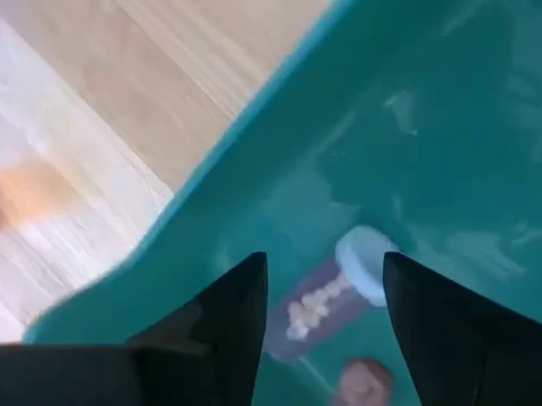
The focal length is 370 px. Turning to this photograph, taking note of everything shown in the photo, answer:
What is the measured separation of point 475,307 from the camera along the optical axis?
68 mm

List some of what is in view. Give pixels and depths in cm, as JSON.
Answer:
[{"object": "teal bin", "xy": [472, 147], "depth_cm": 11.1}]

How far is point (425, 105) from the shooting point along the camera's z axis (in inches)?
4.42

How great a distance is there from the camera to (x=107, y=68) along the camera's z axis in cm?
16.2

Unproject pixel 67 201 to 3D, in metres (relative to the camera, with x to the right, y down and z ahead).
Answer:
(-0.110, -0.001, 0.203)

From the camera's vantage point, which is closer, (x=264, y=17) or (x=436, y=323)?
(x=436, y=323)

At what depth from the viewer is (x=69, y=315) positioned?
11.0 cm

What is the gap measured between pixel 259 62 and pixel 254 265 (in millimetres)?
76

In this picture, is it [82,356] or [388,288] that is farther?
[388,288]

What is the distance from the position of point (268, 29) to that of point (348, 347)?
131 mm

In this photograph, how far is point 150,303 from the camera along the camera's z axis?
13.5 cm

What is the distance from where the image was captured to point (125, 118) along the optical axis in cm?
16.7

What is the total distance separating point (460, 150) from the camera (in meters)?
0.113

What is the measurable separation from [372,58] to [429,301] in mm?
74

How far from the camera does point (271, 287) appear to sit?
15.8 cm

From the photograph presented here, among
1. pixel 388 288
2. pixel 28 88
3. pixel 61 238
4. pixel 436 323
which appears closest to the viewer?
pixel 436 323

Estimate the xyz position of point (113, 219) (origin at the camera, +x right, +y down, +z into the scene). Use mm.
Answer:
(-81, 9, 193)

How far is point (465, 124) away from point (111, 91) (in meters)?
0.144
